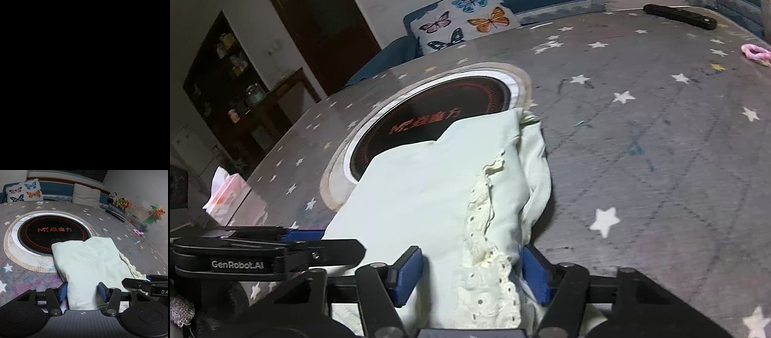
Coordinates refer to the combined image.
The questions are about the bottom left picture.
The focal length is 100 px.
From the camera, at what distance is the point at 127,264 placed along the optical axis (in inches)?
8.32

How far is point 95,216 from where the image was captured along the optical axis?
19.27 inches

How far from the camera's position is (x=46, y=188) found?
4.407ft

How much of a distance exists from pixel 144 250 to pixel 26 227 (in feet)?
1.692

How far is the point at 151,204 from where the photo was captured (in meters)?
1.270

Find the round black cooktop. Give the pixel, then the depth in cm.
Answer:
(52, 231), 27.9 cm

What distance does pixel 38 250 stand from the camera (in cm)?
20.9

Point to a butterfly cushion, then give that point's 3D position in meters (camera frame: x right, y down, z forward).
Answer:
[23,191], at (-0.925, -0.983, 1.029)

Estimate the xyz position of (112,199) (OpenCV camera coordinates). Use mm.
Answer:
(661, -1303, 1945)

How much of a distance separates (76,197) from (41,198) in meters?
0.670

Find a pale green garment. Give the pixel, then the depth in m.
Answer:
(89, 263), 0.186 m

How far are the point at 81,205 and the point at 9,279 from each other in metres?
0.588

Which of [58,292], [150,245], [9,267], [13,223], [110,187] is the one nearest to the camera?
[58,292]

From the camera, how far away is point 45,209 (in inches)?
15.15

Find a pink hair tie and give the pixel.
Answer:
[138,232]

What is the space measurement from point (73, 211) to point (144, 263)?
39.9cm

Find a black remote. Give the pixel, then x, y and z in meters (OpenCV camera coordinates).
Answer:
(115, 215), at (0.227, -0.281, 0.634)

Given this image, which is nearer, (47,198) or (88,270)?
(88,270)

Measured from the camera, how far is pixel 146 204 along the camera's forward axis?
1.380m

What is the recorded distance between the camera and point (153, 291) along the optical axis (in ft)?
0.384

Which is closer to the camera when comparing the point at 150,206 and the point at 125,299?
the point at 125,299

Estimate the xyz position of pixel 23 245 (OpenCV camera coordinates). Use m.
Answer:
(-0.152, -0.025, 0.206)
